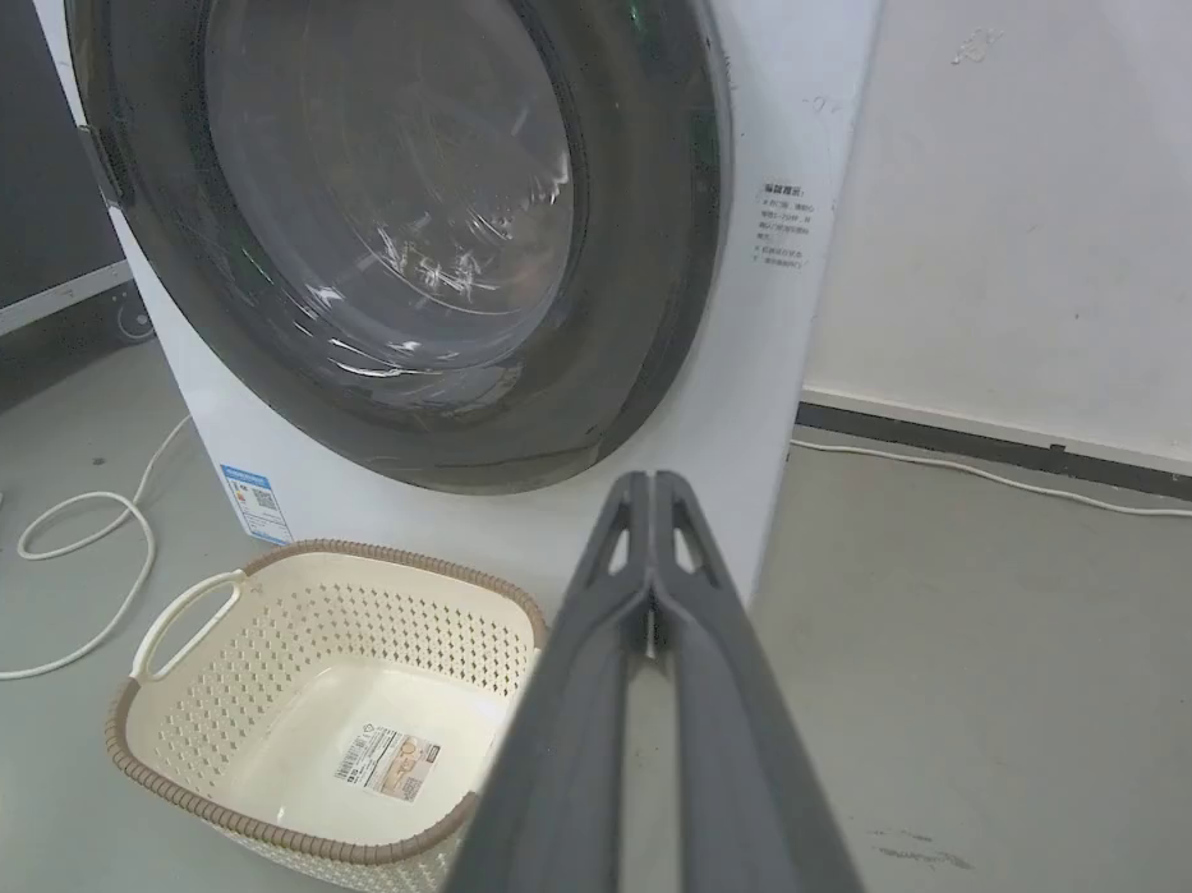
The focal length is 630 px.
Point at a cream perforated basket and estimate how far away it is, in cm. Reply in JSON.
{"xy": [312, 730], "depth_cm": 60.0}
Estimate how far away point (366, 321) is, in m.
0.546
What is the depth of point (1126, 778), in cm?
58.8
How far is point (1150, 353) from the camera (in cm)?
83.7
